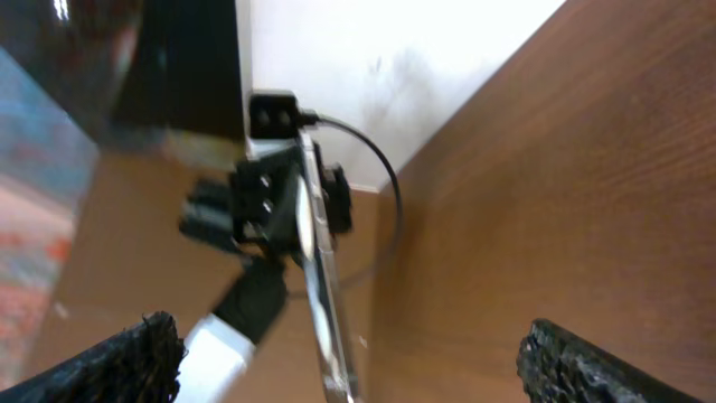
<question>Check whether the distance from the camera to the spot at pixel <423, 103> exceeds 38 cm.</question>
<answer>Yes.</answer>
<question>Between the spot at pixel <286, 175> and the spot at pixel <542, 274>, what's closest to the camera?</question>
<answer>I'd say the spot at pixel <286, 175>.</answer>
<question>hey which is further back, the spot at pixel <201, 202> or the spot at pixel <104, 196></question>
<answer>The spot at pixel <104, 196> is more distant.</answer>
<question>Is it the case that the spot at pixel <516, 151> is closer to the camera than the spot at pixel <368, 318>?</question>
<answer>Yes.</answer>
